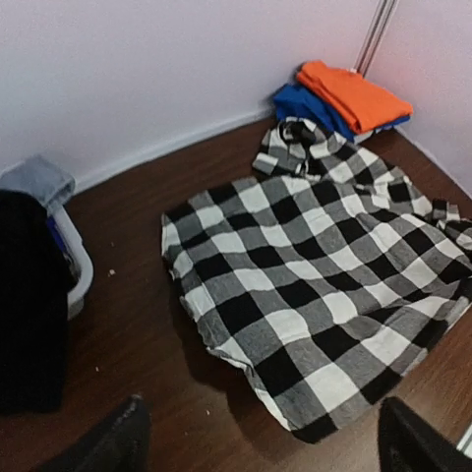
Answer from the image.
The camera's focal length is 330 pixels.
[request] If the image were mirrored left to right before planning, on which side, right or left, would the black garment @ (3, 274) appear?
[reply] right
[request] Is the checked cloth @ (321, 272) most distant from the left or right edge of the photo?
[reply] left
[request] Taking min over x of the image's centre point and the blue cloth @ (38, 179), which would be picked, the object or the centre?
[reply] the object
